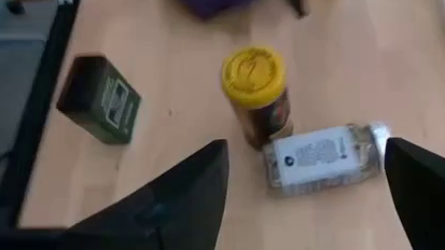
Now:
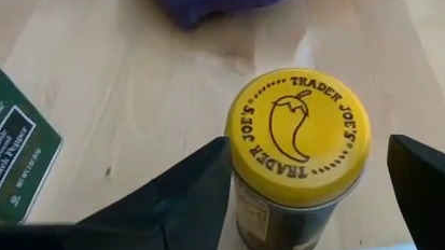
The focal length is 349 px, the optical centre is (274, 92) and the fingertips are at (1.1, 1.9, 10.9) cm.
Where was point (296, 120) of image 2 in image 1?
[249, 70]
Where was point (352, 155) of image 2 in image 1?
[275, 80]
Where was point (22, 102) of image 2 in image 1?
[121, 78]
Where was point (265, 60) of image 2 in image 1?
[257, 33]
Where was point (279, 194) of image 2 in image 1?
[245, 101]
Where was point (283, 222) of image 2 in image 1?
[254, 116]
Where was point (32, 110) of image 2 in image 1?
[125, 82]
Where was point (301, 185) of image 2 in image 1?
[255, 96]
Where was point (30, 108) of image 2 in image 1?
[124, 80]
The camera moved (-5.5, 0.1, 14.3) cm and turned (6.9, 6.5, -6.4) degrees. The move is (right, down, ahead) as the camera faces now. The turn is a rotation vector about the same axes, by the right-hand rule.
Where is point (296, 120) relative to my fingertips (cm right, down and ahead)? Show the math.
Same point in image 1: (249, 70)
Lens distortion: small
Corrected for the turn = (249, 70) rotated by (-6.9, -6.5, 6.4) degrees = (209, 107)
Parallax in x = 209 − 296 = -87 px
Pixels from centre = 209 − 274 = -65 px
Depth = (focal length × move right − pixels from centre × move ahead) / parallax = (349 × (-5.5) − (-65) × 14.3) / (-87) = (-1919.5 − (-929.5)) / (-87) = -990 / (-87) = 11.4 cm
Right of the camera = (x − centre x) × depth / focal length = (296 − 274) × 11.4 / 349 = 0.7 cm
Down from the camera = (y − centre y) × depth / focal length = (120 − 92) × 11.4 / 349 = 0.9 cm
Offset = (right, down, depth) − fingertips = (0.7, 0.9, 11.4) − (1.1, 1.9, 10.9) = (-0.4, -1.0, 0.5) cm
Between the fingers? maybe
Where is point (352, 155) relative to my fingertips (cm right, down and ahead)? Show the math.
Same point in image 1: (275, 80)
Lens distortion: small
Corrected for the turn = (275, 80) rotated by (-6.9, -6.5, 6.4) degrees = (234, 120)
Parallax in x = 234 − 352 = -118 px
Pixels from centre = 234 − 274 = -40 px
Depth = (focal length × move right − pixels from centre × move ahead) / parallax = (349 × (-5.5) − (-40) × 14.3) / (-118) = (-1919.5 − (-572)) / (-118) = -1347.5 / (-118) = 11.4 cm
Right of the camera = (x − centre x) × depth / focal length = (352 − 274) × 11.4 / 349 = 2.5 cm
Down from the camera = (y − centre y) × depth / focal length = (155 − 92) × 11.4 / 349 = 2.1 cm
Offset = (right, down, depth) − fingertips = (2.5, 2.1, 11.4) − (1.1, 1.9, 10.9) = (1.4, 0.2, 0.5) cm
Between the fingers? yes
